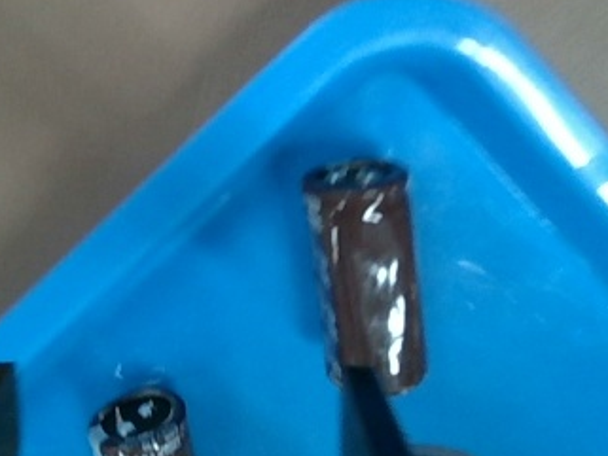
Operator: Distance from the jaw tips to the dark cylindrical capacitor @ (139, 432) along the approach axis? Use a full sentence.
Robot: Ignoring sideways offset, the dark cylindrical capacitor @ (139, 432) is ahead of the fingertips along the gripper's axis by 4.7 centimetres.
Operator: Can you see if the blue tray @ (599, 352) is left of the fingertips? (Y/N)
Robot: N
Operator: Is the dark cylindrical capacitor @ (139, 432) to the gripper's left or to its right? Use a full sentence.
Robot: Relative to the end effector, the dark cylindrical capacitor @ (139, 432) falls on the left.
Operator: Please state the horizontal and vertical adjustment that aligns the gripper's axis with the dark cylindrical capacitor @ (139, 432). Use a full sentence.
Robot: The alignment correction needed for the dark cylindrical capacitor @ (139, 432) in gripper coordinates is 1.4 centimetres left and 2.7 centimetres down.
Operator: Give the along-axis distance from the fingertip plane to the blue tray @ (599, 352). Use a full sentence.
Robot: Projected onto the approach axis, the distance from the fingertips to the blue tray @ (599, 352) comes to 5.7 centimetres.
